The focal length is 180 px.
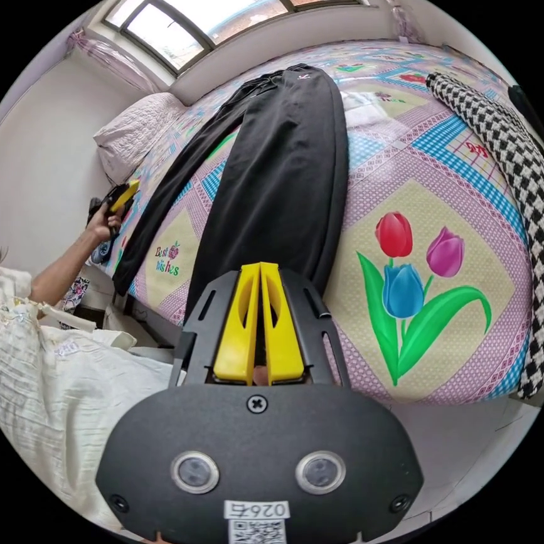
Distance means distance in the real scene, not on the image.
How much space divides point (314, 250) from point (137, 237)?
51.5 centimetres

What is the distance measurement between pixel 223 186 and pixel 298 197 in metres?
0.153

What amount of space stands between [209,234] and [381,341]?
10.10 inches

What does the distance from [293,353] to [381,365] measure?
0.117 metres

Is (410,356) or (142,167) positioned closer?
(410,356)

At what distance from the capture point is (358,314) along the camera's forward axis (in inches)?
5.97

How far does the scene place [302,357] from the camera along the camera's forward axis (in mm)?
66

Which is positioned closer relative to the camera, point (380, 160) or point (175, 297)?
point (380, 160)

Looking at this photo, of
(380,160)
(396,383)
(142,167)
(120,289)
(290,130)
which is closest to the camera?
(396,383)

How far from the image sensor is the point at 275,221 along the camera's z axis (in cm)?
21.4

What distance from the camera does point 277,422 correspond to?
40 mm

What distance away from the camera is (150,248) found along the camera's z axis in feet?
1.243

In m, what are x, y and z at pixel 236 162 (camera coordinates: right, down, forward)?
(-0.067, -0.209, 0.296)

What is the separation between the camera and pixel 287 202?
214 millimetres

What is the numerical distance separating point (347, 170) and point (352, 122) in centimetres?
12.9

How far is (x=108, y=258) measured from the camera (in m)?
0.618

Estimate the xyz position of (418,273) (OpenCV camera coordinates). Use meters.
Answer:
(0.137, 0.001, 0.133)

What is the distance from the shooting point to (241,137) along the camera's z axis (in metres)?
0.329

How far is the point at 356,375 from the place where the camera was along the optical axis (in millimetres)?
133

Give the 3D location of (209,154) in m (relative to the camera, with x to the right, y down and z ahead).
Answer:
(-0.168, -0.320, 0.402)

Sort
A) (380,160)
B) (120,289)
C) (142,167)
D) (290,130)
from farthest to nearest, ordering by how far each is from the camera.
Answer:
(142,167), (120,289), (290,130), (380,160)

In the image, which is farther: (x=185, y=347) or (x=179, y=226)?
(x=179, y=226)

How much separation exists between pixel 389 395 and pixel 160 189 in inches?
27.32
